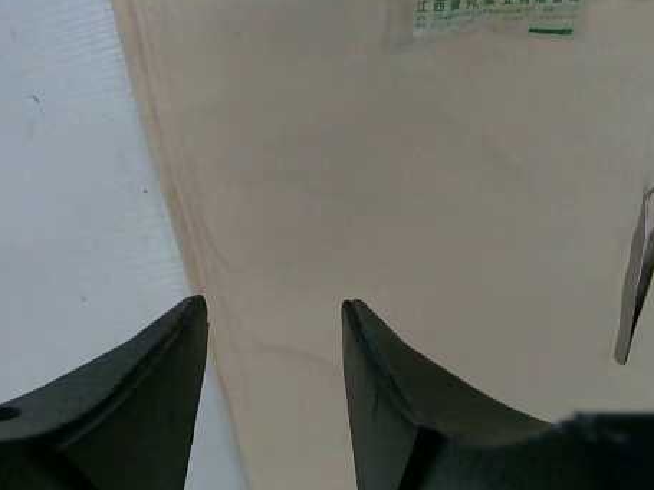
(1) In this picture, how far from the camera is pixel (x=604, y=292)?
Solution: About 32.7cm.
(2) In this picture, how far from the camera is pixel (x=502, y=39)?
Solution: About 27.3cm.
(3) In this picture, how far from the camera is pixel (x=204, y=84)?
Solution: About 27.0cm.
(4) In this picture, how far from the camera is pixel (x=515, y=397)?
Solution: About 35.0cm.
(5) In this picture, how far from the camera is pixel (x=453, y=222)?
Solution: About 30.5cm.
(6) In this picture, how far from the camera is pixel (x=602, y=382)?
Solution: About 35.1cm.
